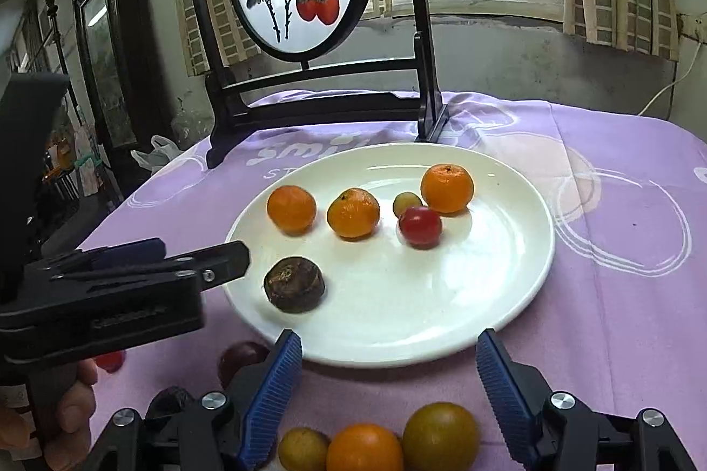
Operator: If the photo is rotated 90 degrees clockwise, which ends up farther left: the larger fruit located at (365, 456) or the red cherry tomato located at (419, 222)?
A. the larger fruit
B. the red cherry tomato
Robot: A. the larger fruit
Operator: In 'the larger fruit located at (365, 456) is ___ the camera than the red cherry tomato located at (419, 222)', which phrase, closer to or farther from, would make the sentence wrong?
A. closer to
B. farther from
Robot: B. farther from
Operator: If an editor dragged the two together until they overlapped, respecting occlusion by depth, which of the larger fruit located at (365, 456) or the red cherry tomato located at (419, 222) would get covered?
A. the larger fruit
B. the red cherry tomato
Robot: B. the red cherry tomato
